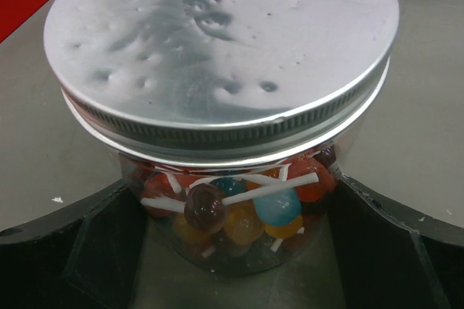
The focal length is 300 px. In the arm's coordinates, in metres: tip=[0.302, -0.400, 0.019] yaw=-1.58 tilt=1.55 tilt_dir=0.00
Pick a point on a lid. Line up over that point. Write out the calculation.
Lid: at (206, 59)
Where the gripper would land: (237, 176)
Offset right in the picture ≈ 0.002 m
Offset up in the picture ≈ -0.029 m (measured in the arm's xy plane; from this camera angle, the point appears above the landing spot)
Picture right, in the arm's axes = (cos(yaw), sin(yaw)) = (cos(-1.58), sin(-1.58)) = (-0.009, -1.000)
Picture up, in the arm's axes = (-sin(yaw), cos(yaw)) = (1.000, -0.009)
Move = offset right × picture right + offset up × picture up = 0.002 × (-0.009, -1.000) + (-0.029) × (1.000, -0.009) = (-0.029, -0.002) m
Target = tip + move = (0.302, -0.400) + (-0.029, -0.002) = (0.273, -0.402) m
Length of the move = √((-0.029)² + (-0.002)²) = 0.029 m
Lined up before moving (within 0.02 m)? 0.029 ≥ 0.02, so no
